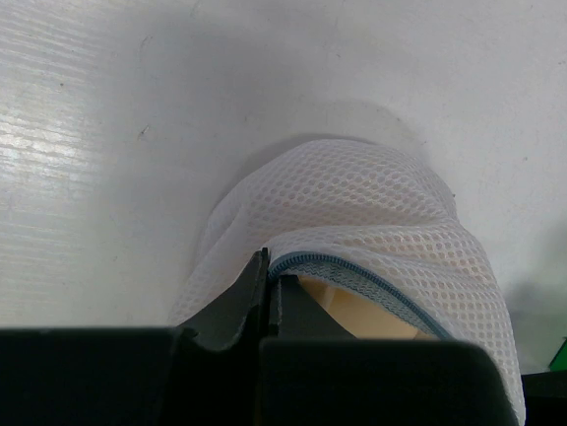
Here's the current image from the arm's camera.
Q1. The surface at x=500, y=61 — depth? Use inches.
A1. 9.2 inches.

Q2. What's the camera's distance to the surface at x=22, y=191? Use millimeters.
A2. It's roughly 178 millimeters from the lens.

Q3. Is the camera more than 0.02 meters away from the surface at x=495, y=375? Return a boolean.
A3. True

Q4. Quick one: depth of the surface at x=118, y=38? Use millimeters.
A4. Maybe 166 millimeters.

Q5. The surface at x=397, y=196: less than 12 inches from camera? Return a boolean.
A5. True

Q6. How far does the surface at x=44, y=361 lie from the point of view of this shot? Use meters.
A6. Roughly 0.032 meters from the viewpoint.

